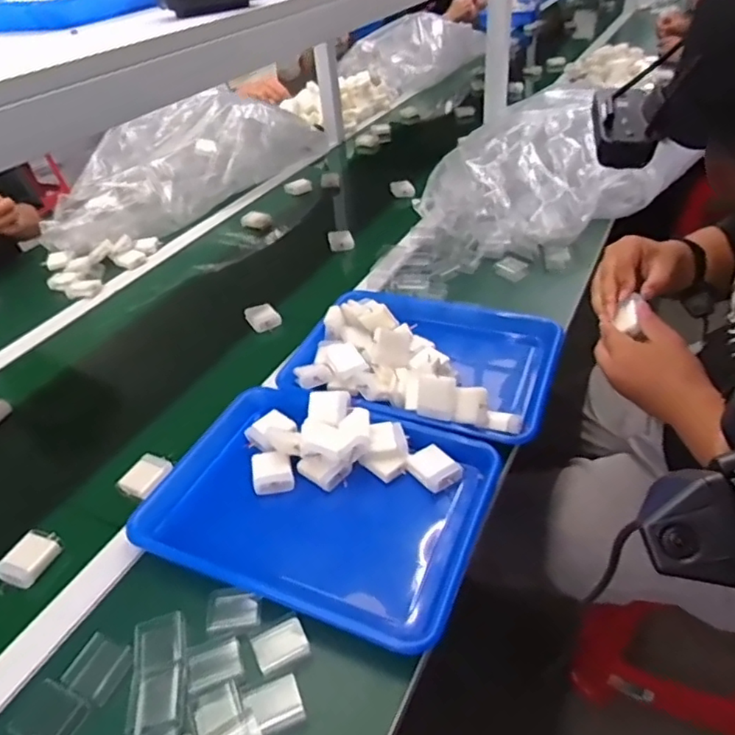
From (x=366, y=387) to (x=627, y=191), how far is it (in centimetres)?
68.3

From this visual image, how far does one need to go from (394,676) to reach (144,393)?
117.4cm

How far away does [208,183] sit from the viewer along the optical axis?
47.05 inches

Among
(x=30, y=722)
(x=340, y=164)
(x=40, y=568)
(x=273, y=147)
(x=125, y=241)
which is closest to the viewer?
(x=30, y=722)

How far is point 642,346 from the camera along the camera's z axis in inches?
24.02

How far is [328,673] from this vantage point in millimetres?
488

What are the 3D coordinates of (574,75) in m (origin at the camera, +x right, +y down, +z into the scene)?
(0.585, -0.827, 1.670)

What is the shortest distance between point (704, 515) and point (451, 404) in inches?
18.57

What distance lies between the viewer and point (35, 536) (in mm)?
599

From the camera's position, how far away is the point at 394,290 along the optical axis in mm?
900

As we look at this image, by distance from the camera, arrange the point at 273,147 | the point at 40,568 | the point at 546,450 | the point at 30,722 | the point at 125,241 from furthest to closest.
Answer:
the point at 273,147, the point at 125,241, the point at 546,450, the point at 40,568, the point at 30,722

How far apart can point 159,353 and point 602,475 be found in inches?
43.30

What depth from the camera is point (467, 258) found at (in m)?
0.972

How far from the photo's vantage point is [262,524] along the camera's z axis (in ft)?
1.971

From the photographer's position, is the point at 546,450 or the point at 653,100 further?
the point at 546,450

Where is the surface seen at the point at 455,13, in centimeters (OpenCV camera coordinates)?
(33.9, -136.2, 227.0)

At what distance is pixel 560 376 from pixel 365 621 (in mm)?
608

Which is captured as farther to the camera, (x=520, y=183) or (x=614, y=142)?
(x=520, y=183)

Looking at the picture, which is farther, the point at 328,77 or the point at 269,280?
the point at 269,280

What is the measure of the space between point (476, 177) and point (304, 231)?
62.2 centimetres

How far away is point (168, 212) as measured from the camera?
116.5 centimetres

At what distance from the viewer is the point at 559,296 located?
36.76 inches

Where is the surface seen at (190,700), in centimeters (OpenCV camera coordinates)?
(-14.1, 26.4, 46.9)
